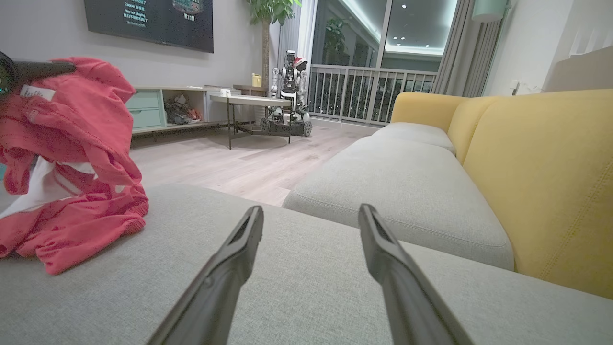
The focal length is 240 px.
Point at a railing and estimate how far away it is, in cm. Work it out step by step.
Location: (354, 92)
Edge pixels: (369, 123), (373, 68)
Apparent size = √((373 - 369)² + (123 - 68)²) = 55 px
Physical size ≈ 83.7 cm
Distance from the camera = focal length · physical size / apparent size = 240 · 83.7 / 55 = 365.2 cm
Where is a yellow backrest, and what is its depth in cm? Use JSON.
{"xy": [539, 159], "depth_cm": 54.6}
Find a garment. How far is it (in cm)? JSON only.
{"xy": [82, 207], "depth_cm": 33.3}
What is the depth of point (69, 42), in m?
1.635
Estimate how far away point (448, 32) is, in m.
2.964
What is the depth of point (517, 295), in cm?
29.5
